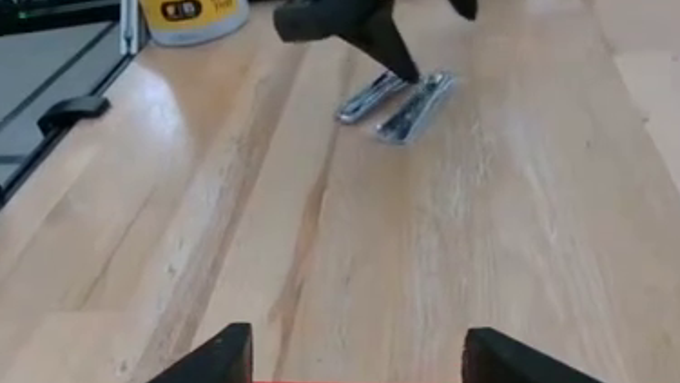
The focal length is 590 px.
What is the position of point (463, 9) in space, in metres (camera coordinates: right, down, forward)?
(0.087, -0.128, 0.438)

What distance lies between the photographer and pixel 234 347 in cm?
9.0

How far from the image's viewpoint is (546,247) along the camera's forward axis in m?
0.292

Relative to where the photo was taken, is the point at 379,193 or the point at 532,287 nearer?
the point at 532,287

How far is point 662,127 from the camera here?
1.181 feet

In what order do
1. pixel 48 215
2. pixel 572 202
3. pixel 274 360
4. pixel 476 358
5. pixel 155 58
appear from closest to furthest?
pixel 476 358, pixel 274 360, pixel 572 202, pixel 48 215, pixel 155 58

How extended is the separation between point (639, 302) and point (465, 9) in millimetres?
256

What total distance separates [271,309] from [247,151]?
15.6 cm

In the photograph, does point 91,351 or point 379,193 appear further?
point 379,193

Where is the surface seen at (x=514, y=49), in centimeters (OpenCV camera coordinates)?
(13.3, -10.8, 47.5)

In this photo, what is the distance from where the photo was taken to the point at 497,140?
1.229 feet

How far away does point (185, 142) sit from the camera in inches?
16.97

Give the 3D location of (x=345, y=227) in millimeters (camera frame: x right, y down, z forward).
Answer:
(2, 21, 325)

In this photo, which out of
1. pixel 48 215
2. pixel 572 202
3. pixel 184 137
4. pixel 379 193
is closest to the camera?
pixel 572 202

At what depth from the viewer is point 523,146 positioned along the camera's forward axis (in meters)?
0.365

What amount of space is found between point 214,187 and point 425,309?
170 mm

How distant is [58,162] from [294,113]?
0.184 m

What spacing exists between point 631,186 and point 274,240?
19.2cm

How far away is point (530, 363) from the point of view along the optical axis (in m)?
0.086

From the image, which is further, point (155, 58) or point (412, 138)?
point (155, 58)

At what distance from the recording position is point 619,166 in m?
0.337

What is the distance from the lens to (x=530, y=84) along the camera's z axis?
16.78 inches

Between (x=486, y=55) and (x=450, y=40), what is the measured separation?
0.043 meters
